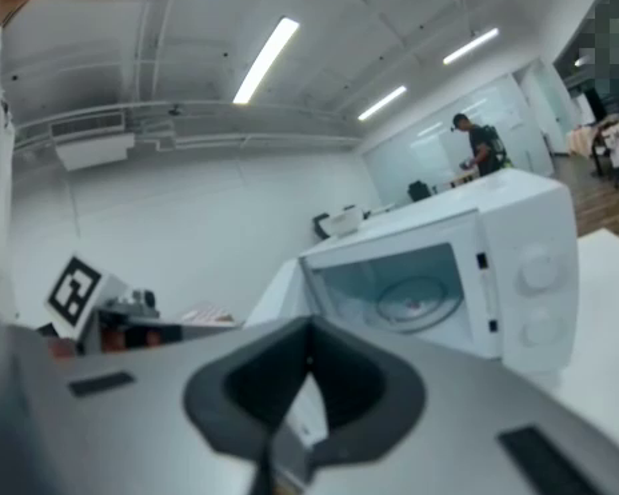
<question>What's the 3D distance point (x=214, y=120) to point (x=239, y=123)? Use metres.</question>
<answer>Approximately 0.461 metres</answer>
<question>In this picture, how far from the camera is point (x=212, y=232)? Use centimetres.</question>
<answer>Approximately 293.1 centimetres</answer>
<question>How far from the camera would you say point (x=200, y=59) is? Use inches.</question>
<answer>Approximately 71.6 inches</answer>
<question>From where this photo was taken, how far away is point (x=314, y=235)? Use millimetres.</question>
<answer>Approximately 4043 millimetres</answer>
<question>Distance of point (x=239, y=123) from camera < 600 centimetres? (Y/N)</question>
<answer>Y</answer>
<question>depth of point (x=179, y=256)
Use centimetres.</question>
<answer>Approximately 260.0 centimetres</answer>
